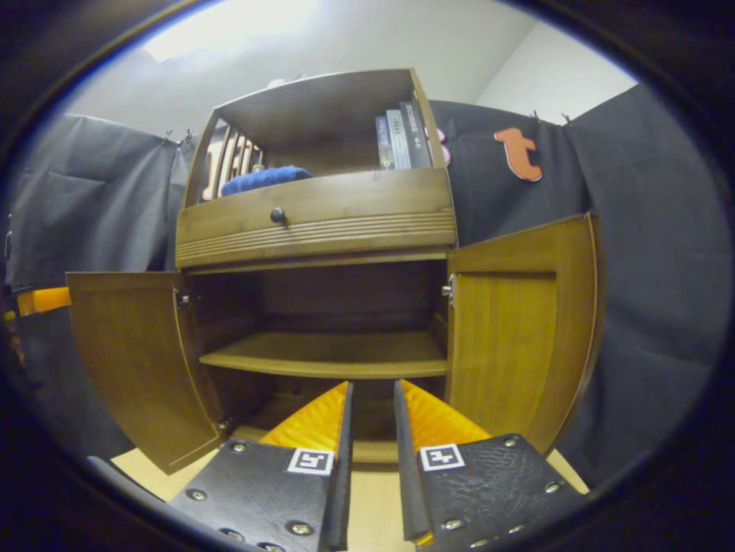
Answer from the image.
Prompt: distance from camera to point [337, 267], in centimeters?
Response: approx. 67.3 centimeters

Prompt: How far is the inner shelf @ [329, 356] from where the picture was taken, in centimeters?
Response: approx. 47.5 centimeters

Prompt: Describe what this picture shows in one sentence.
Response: A two-fingered gripper faces a brown cabinet with its two lower doors open, a drawer above them, and some books and a blue cloth item in the open space at the top.

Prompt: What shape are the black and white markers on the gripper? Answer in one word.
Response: Square

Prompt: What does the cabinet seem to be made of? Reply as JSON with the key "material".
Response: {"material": "wood"}

